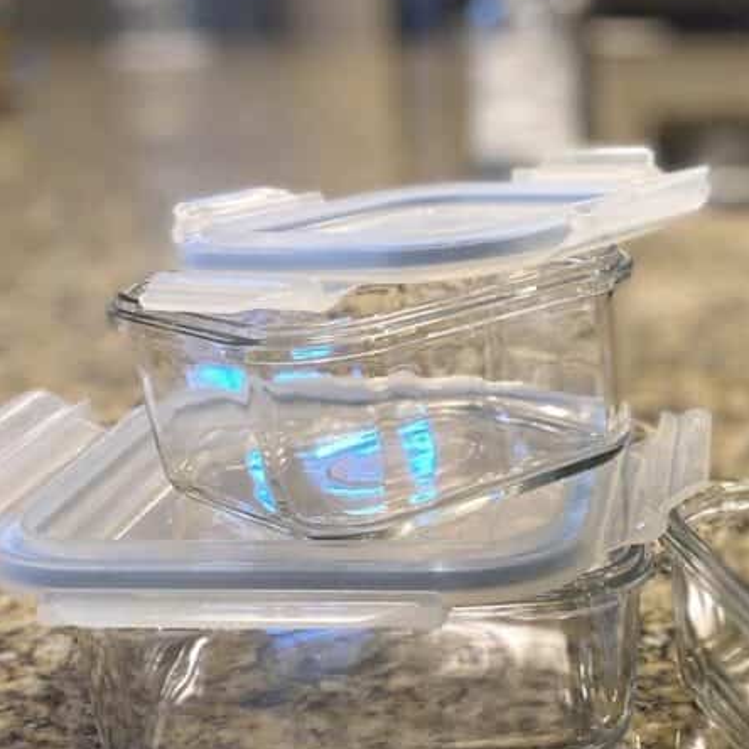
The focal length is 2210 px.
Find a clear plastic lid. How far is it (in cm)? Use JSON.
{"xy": [417, 228], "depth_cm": 59.1}
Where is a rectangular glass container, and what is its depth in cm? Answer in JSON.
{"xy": [375, 692], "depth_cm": 63.6}
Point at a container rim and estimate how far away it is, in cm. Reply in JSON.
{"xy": [398, 321], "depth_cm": 60.7}
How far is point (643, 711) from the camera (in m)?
0.663
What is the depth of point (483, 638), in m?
0.637
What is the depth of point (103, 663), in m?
0.621
